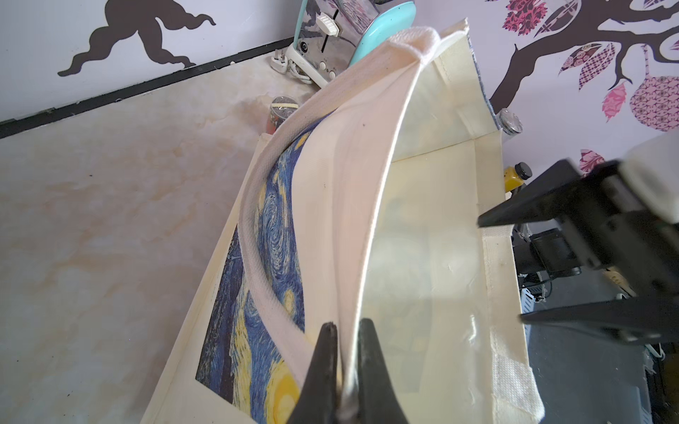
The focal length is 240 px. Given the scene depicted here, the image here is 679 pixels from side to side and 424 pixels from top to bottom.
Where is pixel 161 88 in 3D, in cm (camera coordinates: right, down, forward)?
(-31.3, -18.8, 40.9)

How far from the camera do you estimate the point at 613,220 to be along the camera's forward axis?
188mm

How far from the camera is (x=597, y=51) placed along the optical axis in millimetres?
517

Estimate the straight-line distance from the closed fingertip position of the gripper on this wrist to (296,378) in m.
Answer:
0.034

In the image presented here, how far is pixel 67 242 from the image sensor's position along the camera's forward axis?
28.1 centimetres

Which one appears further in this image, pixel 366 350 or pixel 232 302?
pixel 232 302

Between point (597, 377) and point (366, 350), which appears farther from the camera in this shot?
point (597, 377)

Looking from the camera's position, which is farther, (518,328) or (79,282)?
(79,282)

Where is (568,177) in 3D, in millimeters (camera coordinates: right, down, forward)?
(184, -20, 191)

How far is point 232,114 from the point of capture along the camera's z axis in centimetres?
44.3

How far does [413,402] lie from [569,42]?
752 mm

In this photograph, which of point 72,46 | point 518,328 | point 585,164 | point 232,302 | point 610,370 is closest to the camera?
point 232,302

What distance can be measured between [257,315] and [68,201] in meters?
0.324

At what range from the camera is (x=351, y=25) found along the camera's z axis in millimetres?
443

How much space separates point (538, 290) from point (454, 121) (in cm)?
53.6

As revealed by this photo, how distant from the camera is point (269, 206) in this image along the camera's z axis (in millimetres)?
189

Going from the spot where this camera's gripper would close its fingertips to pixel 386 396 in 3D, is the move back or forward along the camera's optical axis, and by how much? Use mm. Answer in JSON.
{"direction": "back", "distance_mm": 34}

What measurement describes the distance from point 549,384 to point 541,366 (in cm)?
3.0

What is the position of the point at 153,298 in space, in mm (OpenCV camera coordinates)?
(-232, 109, 291)

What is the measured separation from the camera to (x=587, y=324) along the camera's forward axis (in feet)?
0.551

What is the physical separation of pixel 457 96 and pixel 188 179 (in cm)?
37.8

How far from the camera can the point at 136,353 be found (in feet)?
0.873

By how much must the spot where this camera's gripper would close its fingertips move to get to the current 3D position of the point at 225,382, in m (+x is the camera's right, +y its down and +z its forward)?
(-0.098, 0.091, 0.104)

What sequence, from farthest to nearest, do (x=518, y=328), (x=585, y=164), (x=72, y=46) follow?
(x=585, y=164)
(x=72, y=46)
(x=518, y=328)

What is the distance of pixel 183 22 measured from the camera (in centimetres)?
41.5

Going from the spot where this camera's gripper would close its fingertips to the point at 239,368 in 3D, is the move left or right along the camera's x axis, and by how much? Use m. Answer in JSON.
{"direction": "left", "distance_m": 0.077}

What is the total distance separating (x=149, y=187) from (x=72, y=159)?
95 millimetres
